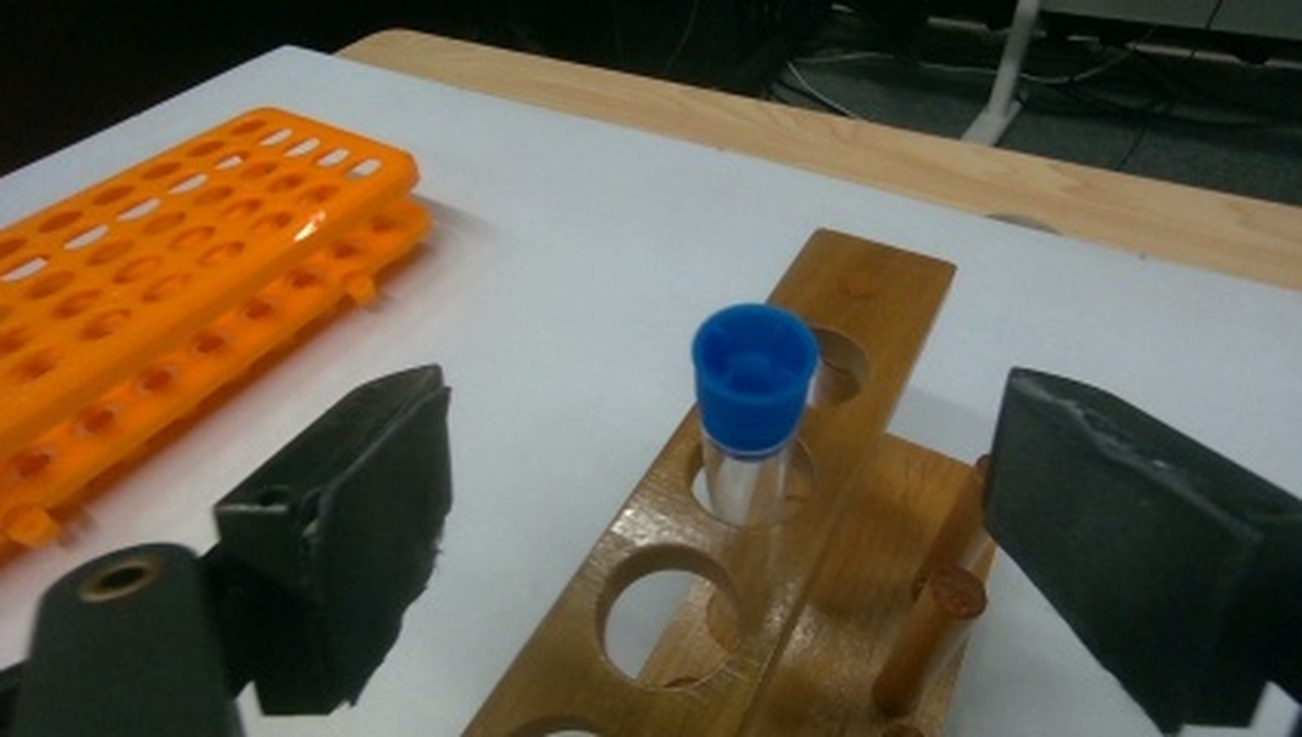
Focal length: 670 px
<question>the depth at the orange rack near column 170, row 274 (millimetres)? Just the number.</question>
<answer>247</answer>
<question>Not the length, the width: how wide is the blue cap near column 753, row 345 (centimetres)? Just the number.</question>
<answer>1.5</answer>
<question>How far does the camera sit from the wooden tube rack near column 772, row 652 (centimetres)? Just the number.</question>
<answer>10.1</answer>
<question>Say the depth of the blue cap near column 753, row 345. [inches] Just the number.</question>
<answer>3.5</answer>
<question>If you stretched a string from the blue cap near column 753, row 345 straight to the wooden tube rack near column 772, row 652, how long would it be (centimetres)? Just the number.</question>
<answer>4.8</answer>
